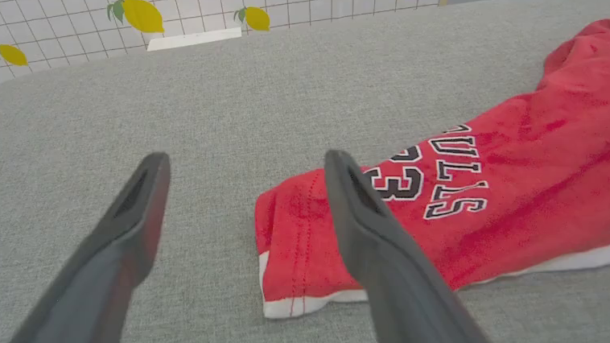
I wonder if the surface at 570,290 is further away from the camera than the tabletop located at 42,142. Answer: no
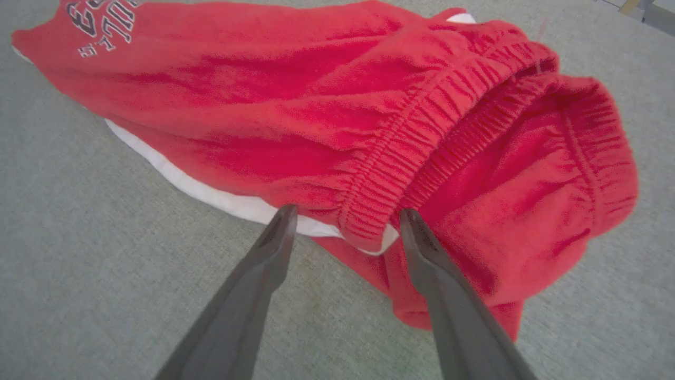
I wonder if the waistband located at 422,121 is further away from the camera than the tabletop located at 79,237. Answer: no
